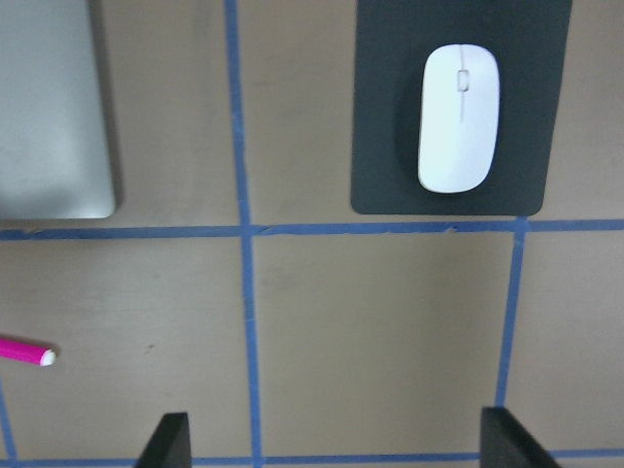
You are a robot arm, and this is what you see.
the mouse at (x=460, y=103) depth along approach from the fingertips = 0.219 meters
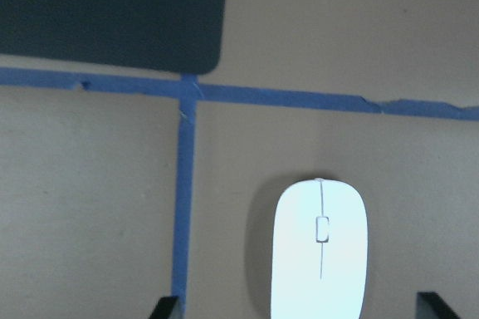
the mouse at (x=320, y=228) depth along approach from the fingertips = 0.068 meters
